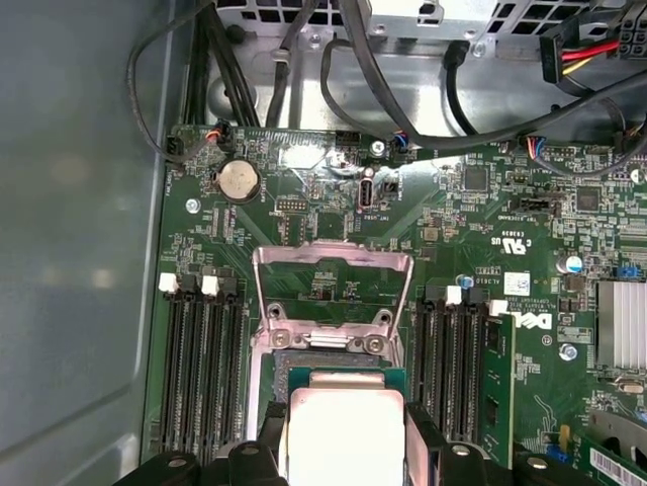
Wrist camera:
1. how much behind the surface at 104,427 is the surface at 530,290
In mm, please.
~32 mm
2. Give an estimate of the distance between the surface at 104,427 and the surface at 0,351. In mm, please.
~75 mm
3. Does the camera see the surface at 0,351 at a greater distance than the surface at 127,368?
no
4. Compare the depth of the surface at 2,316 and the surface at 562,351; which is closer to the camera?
the surface at 2,316
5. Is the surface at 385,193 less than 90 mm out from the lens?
no
